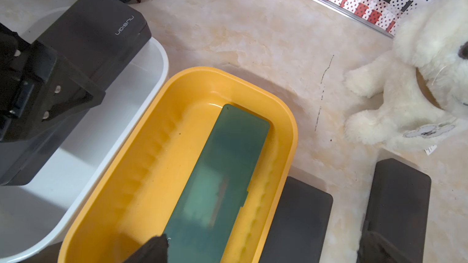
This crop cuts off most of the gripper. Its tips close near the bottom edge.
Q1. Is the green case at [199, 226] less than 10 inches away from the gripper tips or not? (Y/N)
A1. Y

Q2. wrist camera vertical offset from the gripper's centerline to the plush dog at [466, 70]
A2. up by 2.2 inches

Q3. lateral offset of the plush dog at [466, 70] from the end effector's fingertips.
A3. right by 6.7 inches

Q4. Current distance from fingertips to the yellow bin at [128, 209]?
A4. approx. 8.5 inches

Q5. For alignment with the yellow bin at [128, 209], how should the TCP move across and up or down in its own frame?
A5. left by 6.2 inches, down by 3.7 inches

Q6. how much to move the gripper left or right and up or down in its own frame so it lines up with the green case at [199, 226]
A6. left by 2.8 inches, down by 3.9 inches

